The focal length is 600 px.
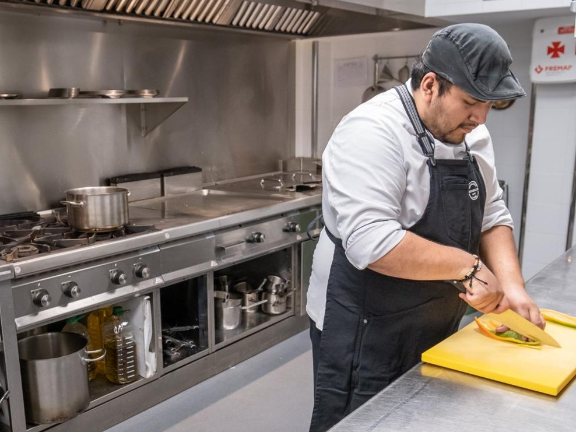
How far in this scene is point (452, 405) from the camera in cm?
110

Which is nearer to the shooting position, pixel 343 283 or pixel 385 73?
pixel 343 283

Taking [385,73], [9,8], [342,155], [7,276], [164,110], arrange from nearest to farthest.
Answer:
[342,155] < [7,276] < [9,8] < [164,110] < [385,73]

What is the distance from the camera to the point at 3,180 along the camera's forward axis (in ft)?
8.90

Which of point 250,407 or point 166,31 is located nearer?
point 250,407

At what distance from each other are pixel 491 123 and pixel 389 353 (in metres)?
2.70

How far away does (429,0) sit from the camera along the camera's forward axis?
3.41 meters

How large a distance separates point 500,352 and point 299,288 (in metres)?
2.19

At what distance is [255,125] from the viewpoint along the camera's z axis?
4021 millimetres

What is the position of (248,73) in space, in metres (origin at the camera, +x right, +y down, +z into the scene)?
(-0.26, -0.93, 3.89)

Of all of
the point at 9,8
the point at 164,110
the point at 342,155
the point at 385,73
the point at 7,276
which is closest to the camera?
the point at 342,155

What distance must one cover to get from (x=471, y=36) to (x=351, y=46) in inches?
119

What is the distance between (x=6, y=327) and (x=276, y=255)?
164cm

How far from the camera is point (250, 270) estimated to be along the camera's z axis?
3494 millimetres

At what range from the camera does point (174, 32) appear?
11.0 feet

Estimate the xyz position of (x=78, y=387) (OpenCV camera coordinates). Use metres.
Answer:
(-0.79, 0.65, 2.31)

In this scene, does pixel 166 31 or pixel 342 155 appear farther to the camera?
pixel 166 31

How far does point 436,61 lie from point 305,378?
2.01 meters

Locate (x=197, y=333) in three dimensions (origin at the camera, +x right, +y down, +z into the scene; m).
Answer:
(-0.44, 0.58, 2.97)

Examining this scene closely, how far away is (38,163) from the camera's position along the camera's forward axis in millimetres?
2832

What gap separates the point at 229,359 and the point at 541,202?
2.11 m

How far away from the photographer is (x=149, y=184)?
326cm

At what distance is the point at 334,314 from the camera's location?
1534 mm
